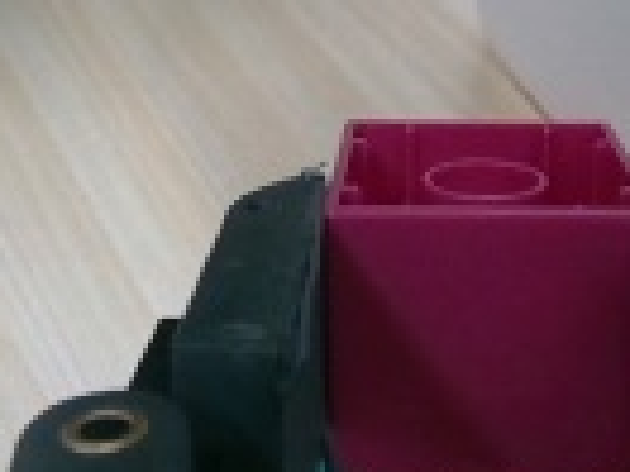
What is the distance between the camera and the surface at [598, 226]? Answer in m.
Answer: 0.091 meters
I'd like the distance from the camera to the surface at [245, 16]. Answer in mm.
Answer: 317 millimeters
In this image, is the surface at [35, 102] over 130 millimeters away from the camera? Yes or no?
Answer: yes
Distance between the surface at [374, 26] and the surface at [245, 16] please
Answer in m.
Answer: 0.040 meters
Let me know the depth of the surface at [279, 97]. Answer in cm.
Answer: 30.1 centimeters
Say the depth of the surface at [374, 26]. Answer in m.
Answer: 0.306 meters
